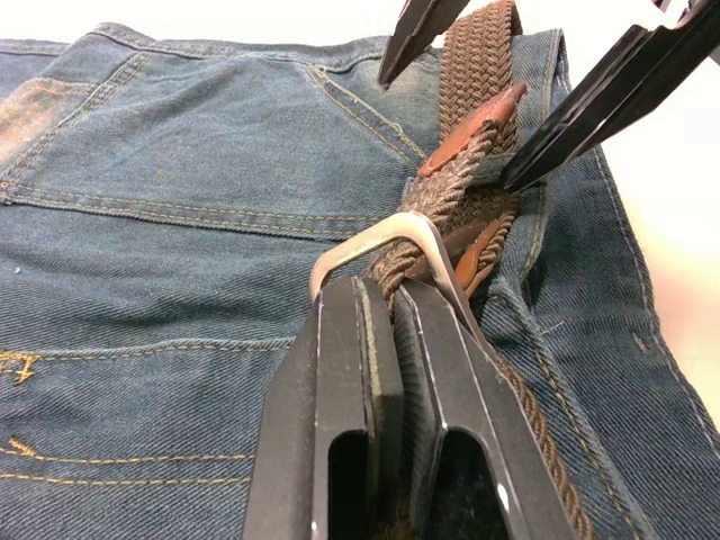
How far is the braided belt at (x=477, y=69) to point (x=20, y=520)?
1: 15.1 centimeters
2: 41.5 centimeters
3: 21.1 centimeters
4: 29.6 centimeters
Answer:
3
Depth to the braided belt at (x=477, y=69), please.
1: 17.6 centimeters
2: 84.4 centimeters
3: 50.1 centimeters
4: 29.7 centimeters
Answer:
1
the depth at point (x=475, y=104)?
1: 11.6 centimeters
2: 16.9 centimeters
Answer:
2
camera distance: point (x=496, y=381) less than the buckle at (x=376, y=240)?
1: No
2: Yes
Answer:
2
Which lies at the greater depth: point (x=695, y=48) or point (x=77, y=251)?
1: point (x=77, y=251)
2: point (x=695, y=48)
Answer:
1
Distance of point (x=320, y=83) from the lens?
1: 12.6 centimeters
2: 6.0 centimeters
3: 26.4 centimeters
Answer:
3
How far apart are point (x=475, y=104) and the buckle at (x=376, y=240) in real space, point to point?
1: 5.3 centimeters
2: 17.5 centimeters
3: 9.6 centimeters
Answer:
3
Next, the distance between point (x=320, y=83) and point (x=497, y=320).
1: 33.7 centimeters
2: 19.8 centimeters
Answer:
2
